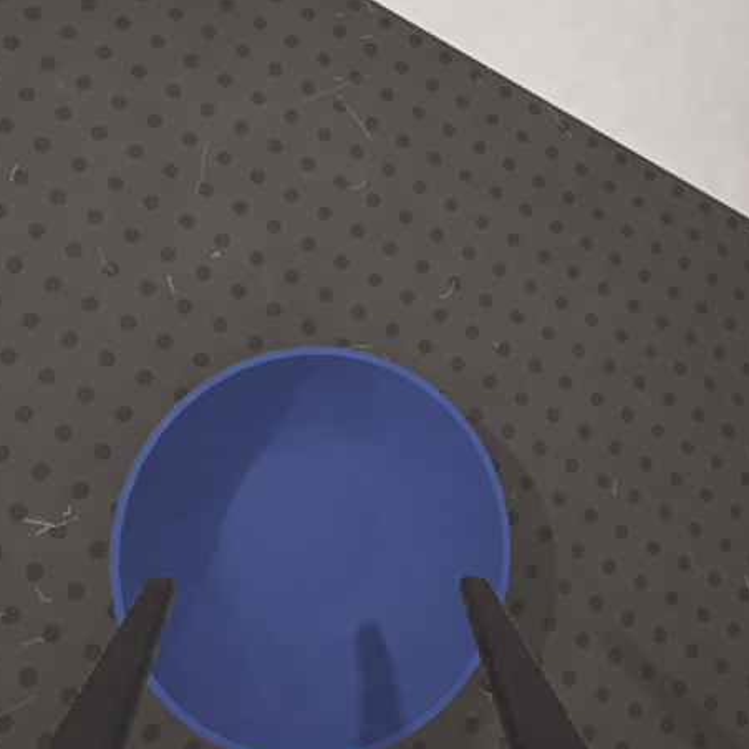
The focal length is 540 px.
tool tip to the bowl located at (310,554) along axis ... 7.1 cm
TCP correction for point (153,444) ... left 5.8 cm / up 1.1 cm
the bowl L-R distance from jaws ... left 0.3 cm
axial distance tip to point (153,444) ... 5.5 cm
